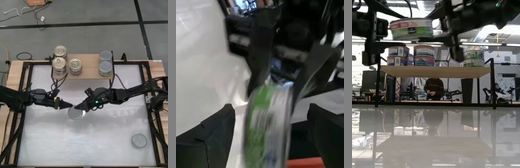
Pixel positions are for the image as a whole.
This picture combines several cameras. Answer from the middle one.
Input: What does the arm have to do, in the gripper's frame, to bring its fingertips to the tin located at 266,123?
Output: 0.1 in left, 0.3 in down, 0.1 in back
